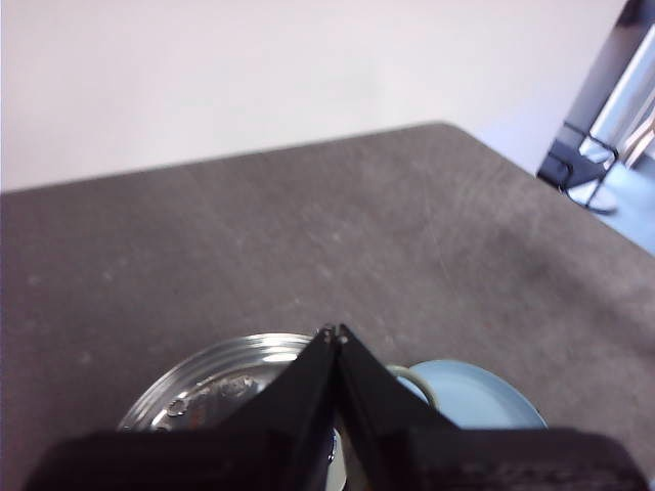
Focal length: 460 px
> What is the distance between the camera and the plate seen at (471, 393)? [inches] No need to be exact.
22 in
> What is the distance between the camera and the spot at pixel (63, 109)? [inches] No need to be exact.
27 in
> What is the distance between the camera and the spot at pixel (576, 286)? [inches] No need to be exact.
30 in
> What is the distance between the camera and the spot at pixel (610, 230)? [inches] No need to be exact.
37 in
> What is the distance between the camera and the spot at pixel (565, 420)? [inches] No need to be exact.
22 in
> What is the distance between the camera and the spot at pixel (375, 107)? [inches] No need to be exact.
42 in
